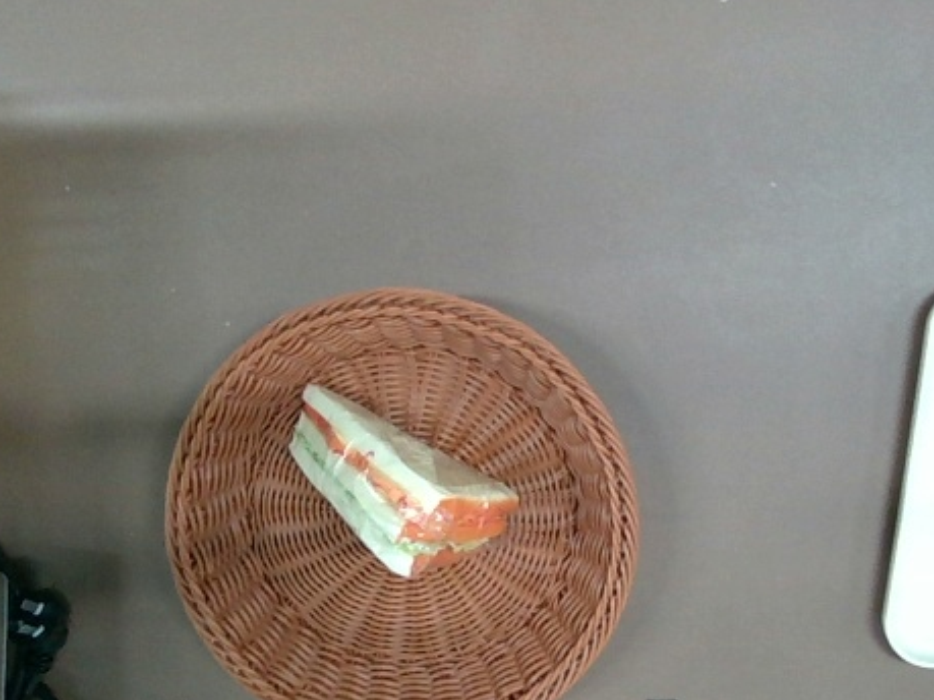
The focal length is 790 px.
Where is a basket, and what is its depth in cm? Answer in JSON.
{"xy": [361, 639], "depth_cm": 53.0}
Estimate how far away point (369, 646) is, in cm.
53.0
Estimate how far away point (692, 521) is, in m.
0.537
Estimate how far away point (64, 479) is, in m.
0.541
